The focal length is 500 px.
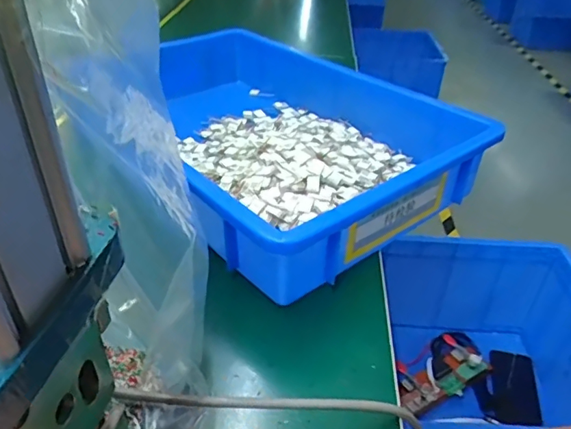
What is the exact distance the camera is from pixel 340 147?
535 millimetres

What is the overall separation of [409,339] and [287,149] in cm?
63.3

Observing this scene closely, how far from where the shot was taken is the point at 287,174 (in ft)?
1.595

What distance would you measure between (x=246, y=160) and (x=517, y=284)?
668mm

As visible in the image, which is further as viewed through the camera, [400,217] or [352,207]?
[400,217]

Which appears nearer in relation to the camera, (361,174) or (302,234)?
(302,234)

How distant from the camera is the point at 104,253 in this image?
0.550ft

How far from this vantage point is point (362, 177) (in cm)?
49.3

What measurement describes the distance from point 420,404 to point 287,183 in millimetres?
562

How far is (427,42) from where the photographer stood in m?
1.517

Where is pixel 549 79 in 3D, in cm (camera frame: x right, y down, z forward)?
(108.5, -55.6, 206.0)

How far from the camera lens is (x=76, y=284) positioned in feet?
0.514

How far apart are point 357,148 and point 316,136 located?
0.047 meters

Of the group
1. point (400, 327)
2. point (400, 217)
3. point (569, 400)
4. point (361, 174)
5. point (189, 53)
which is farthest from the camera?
point (400, 327)

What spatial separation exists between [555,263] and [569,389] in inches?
8.25

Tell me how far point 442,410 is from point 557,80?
1646 mm

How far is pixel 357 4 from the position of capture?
2.218m

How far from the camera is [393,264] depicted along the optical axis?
96.9 centimetres

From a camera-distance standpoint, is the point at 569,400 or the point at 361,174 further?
the point at 569,400

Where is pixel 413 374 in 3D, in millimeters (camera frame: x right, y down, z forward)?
(230, 287, 898)

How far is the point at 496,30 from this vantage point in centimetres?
218.9

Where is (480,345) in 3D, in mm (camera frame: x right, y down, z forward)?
(394, 265, 1011)

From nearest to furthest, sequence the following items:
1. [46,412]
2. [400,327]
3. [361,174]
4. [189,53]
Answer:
[46,412], [361,174], [189,53], [400,327]
